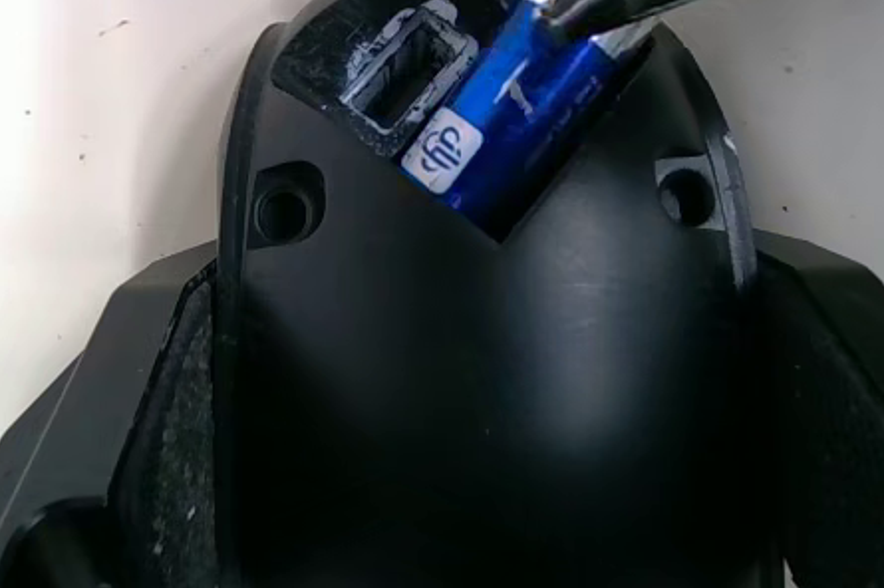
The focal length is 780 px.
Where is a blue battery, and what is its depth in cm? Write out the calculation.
Position in the image: (513, 114)
Edges: (480, 61), (575, 134)
Apparent size = √((575 - 480)² + (134 - 61)²) = 120 px
Physical size ≈ 1.2 cm
Depth = focal length × physical size / apparent size = 780 × 1.2 / 120 = 7.8 cm
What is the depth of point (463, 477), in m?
0.075
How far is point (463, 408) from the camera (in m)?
0.076
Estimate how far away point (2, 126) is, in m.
0.108
